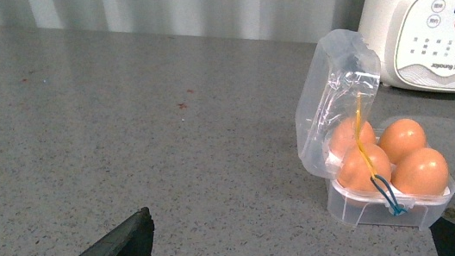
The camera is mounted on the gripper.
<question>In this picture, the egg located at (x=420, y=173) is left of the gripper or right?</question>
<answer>Right.</answer>
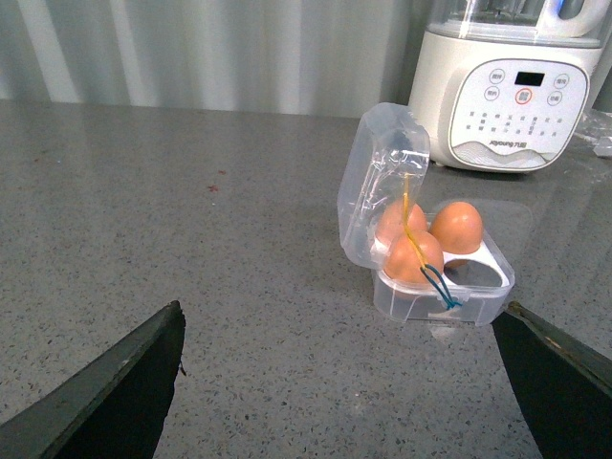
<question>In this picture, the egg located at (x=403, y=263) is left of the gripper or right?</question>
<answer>Right.</answer>
